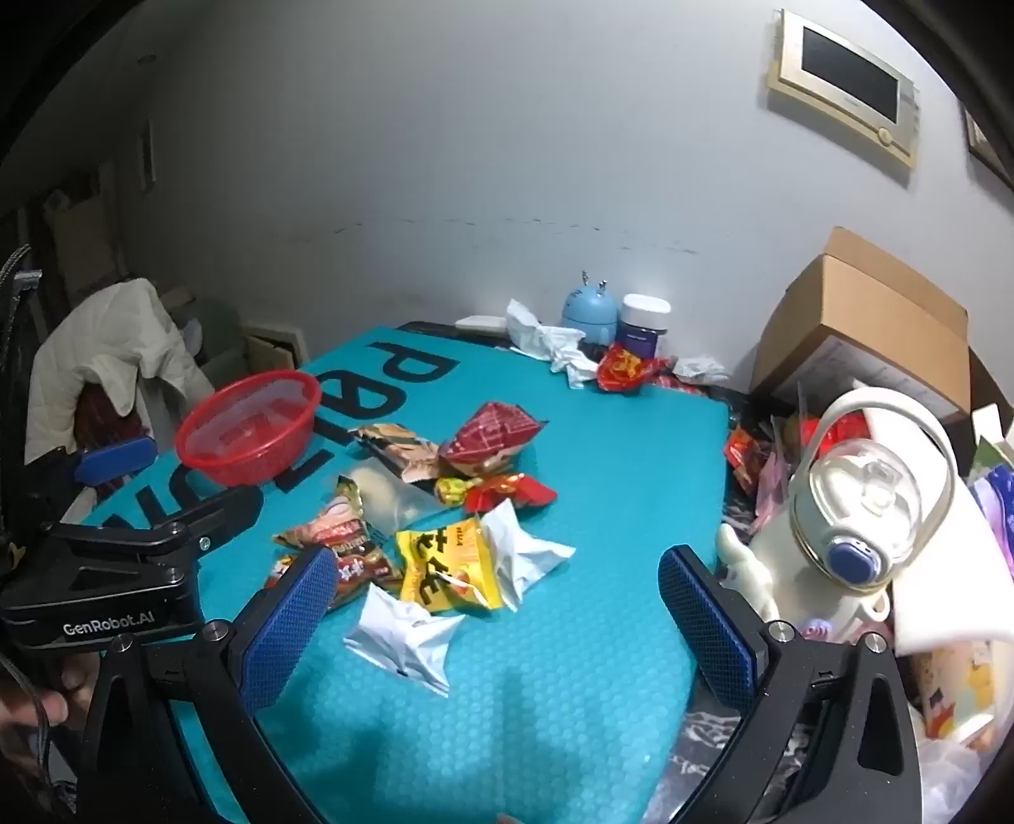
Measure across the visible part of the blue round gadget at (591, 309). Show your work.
Real size: about 7.7 cm
Endpoints: (566, 298), (617, 322)
Size in pixels = sqrt((617 - 566)^2 + (322 - 298)^2) = 56 px
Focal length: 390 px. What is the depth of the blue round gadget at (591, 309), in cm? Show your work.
Distance = focal length * real size / size in pixels = 390 * 7.7 / 56 = 53.6 cm
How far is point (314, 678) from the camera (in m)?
0.197
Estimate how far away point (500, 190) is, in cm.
52.9
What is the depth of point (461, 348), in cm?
58.6
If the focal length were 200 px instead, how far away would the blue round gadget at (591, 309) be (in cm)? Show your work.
Distance = focal length * real size / size in pixels = 200 * 7.7 / 56 = 27.5 cm
